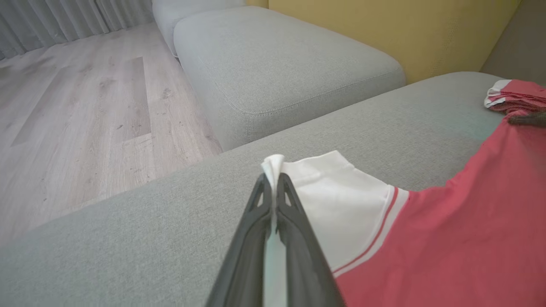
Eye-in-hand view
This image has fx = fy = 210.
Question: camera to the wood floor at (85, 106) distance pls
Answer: 1.222 meters

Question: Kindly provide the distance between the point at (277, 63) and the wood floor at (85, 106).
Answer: 1.329 meters

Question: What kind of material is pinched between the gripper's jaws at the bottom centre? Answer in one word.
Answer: Fabric

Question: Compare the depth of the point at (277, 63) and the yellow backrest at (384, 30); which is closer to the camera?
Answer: The point at (277, 63)

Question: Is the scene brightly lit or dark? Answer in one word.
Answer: Bright

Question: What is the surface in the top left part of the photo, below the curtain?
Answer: It is a pale floor with a wood-plank look.

